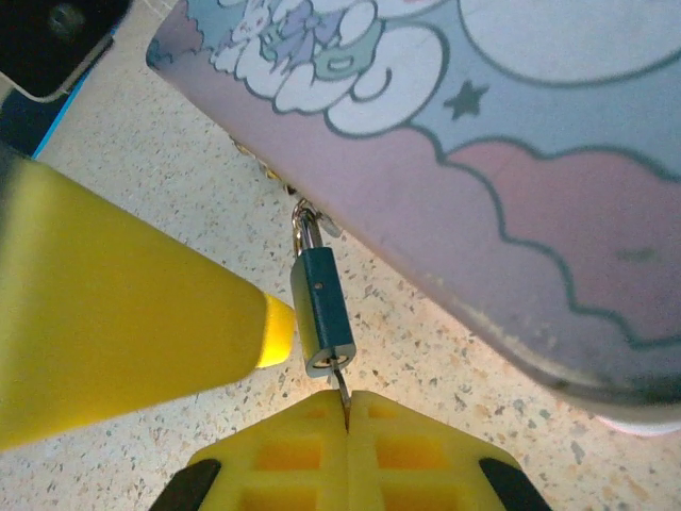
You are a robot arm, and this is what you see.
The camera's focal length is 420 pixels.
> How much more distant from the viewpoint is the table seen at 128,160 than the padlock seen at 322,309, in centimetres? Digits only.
23
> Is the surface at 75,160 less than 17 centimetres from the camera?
No
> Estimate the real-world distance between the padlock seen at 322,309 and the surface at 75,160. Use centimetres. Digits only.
42
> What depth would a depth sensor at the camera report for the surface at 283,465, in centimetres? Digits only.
7
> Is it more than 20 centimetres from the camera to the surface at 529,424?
No
